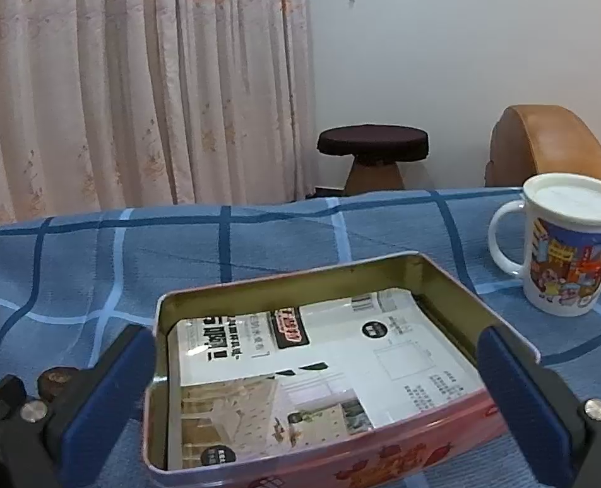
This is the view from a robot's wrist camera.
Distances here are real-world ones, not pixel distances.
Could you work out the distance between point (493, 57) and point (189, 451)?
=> 96.4 inches
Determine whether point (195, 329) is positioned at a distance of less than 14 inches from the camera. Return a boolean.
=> true
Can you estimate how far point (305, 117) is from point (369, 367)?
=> 92.9 inches
